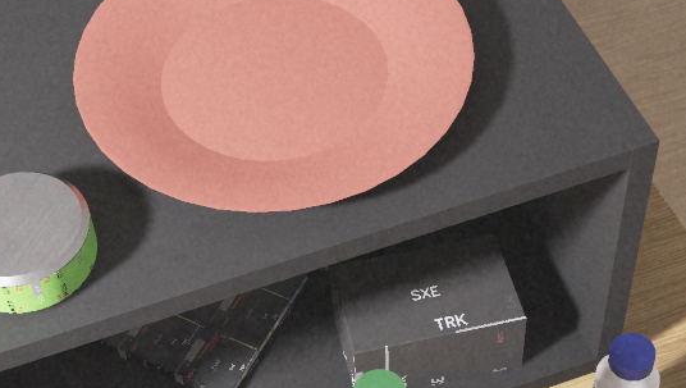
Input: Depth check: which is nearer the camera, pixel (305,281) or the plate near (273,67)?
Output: plate near (273,67)
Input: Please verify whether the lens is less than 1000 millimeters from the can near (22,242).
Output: Yep.
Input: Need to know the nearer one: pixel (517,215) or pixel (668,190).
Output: pixel (517,215)
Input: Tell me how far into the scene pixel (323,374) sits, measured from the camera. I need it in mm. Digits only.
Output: 1090
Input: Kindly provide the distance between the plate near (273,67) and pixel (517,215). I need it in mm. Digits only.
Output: 292
